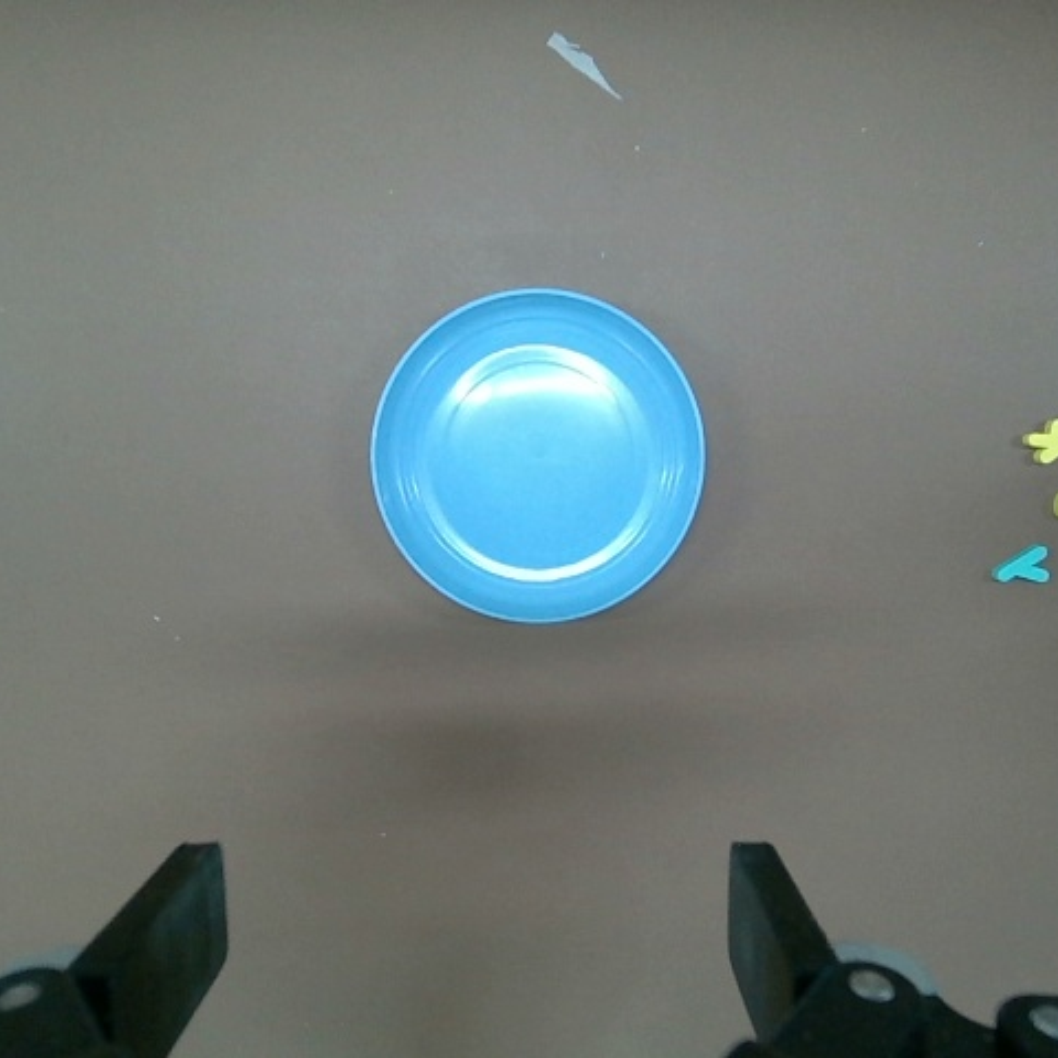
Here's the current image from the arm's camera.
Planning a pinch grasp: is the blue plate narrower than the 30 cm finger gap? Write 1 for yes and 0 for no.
1

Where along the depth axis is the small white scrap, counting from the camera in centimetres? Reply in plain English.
The camera sees the small white scrap at a depth of 50 cm.

